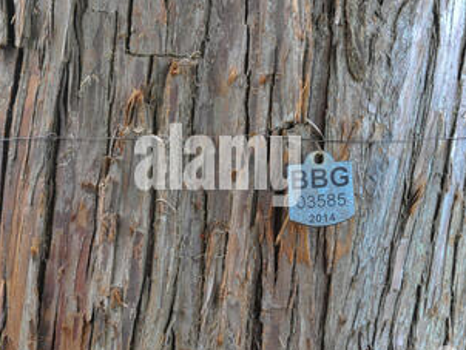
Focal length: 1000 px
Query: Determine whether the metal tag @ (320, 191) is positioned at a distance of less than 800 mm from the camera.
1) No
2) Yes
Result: 2)
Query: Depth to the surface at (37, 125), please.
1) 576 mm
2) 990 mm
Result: 1)
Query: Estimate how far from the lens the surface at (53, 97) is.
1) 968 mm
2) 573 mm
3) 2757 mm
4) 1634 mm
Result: 2)
